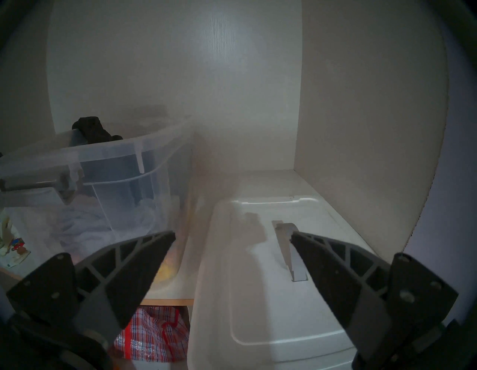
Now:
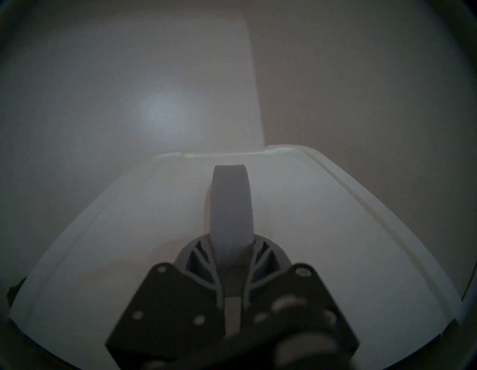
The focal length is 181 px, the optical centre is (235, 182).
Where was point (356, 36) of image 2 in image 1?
out of view
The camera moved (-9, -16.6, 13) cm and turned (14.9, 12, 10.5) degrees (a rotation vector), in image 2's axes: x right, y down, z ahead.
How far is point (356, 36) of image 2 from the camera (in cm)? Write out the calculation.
Same point in image 1: out of view, so can't triangulate
Estimated depth ≈ 40.0 cm
